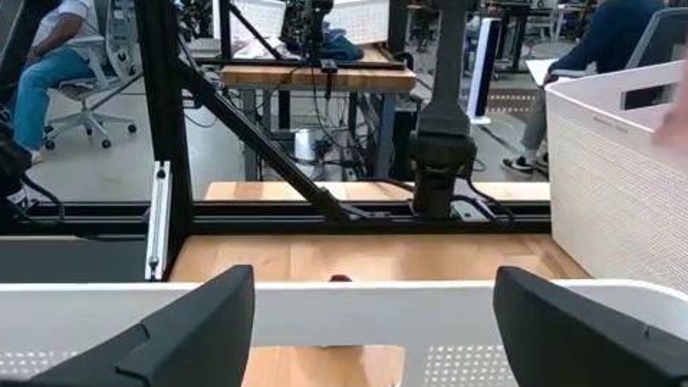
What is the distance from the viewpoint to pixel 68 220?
0.63 meters

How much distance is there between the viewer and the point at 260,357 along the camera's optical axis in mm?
434

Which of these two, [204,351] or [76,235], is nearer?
[204,351]

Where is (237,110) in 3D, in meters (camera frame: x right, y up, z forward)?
(-0.136, 0.105, 0.593)

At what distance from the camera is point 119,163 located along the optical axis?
9.833 feet

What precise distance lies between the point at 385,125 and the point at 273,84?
529mm

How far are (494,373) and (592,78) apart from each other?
0.55 m

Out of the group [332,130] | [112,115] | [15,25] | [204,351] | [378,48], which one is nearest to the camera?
[204,351]

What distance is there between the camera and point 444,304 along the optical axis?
7.03 inches

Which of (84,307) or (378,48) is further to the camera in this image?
(378,48)

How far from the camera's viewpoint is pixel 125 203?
665 mm

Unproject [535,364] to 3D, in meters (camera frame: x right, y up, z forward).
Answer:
(0.036, -0.033, 0.089)

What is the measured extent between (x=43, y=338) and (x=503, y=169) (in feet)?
10.53

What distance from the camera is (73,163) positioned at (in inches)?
117.34

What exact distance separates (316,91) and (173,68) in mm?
1379

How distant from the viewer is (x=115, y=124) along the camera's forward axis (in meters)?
3.70

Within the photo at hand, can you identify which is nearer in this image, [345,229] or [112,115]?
[345,229]

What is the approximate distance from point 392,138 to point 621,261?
6.146ft

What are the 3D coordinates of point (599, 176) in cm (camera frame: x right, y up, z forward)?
(27.2, 1.8, 50.6)

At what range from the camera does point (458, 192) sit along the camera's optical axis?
724mm

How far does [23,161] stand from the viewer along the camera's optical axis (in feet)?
2.00

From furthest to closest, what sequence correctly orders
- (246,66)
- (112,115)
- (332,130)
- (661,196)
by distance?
(112,115) > (332,130) > (246,66) > (661,196)

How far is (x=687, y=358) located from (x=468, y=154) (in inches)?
22.95
